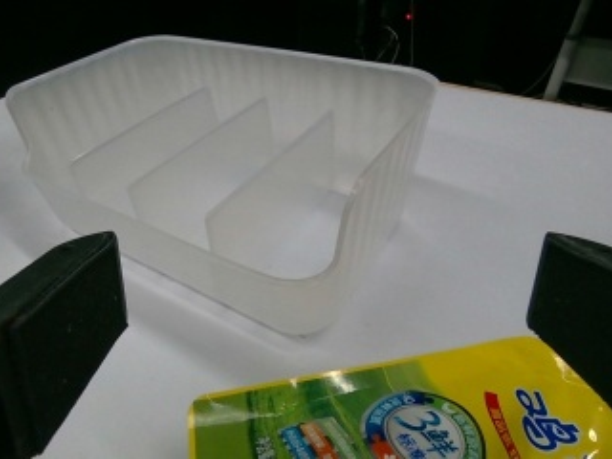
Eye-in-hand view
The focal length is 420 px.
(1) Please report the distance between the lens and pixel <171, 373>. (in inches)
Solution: 7.8
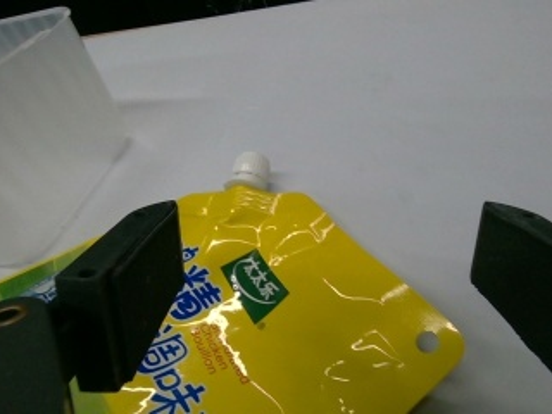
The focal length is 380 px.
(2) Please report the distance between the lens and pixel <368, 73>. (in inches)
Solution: 10.5
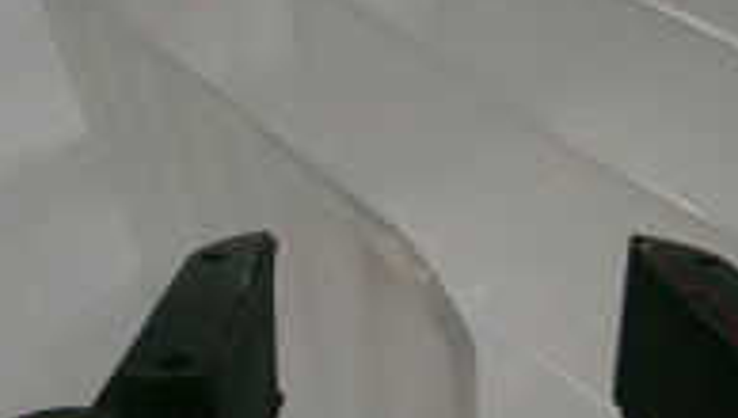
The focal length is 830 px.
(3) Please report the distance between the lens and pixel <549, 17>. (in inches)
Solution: 8.5
